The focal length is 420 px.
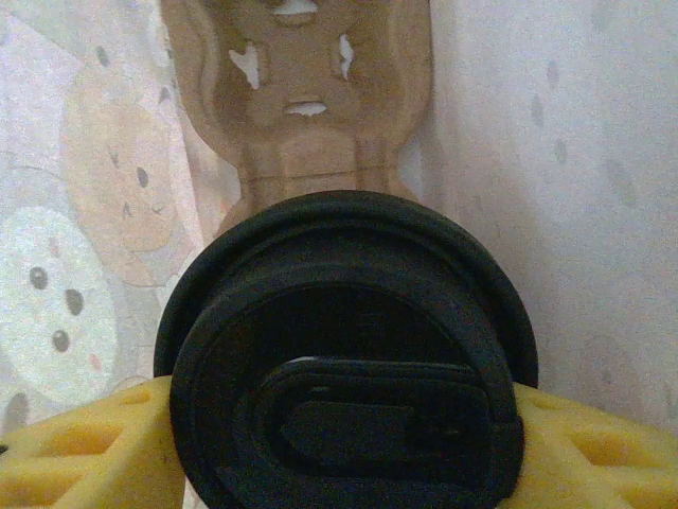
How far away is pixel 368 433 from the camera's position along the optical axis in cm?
7.8

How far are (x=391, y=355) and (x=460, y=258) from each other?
2.5cm

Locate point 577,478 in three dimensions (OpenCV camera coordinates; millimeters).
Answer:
(35, 33, 60)

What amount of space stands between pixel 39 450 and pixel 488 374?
7.5 cm

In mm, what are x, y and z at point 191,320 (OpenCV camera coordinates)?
(-31, 14, 89)

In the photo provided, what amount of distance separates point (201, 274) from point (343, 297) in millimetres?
32

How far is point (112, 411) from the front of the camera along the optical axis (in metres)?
0.075

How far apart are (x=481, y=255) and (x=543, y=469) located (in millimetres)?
40

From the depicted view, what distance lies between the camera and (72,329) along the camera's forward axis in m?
0.114

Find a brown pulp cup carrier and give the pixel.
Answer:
[308, 106]

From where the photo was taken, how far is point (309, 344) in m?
0.077

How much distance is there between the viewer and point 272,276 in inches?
2.81

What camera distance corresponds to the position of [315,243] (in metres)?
0.080

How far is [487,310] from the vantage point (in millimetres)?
89

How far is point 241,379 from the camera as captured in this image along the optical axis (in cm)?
7.8
